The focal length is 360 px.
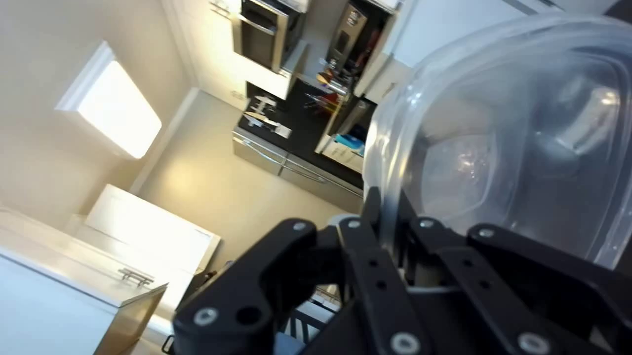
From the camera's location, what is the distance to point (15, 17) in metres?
2.184

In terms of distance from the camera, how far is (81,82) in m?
2.817

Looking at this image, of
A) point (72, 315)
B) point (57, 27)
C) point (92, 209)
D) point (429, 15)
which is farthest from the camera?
point (92, 209)

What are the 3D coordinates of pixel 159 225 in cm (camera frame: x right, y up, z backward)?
(-173.3, -51.2, -396.3)

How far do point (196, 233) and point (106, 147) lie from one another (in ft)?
4.146

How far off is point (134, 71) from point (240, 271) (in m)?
3.969

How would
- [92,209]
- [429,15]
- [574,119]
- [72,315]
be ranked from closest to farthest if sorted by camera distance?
[574,119] → [72,315] → [429,15] → [92,209]

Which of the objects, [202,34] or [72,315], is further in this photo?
[202,34]

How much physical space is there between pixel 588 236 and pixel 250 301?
0.188 metres

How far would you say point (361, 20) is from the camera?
2943mm

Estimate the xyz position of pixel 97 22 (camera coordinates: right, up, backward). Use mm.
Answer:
(-1706, 1211, -2810)

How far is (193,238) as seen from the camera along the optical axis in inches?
158.47

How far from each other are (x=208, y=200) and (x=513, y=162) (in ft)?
16.008

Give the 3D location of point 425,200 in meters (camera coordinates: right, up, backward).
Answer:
(0.054, -0.011, -0.183)

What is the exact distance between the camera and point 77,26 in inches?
104.22

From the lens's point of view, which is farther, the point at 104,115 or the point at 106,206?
the point at 106,206

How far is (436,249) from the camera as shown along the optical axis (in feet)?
0.360

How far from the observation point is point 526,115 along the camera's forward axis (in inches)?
7.14

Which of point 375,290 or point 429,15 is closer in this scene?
point 375,290

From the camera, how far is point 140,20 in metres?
3.300

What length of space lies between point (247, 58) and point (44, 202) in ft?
7.472

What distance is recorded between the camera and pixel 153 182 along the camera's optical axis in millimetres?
4671

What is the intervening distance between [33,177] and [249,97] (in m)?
2.543
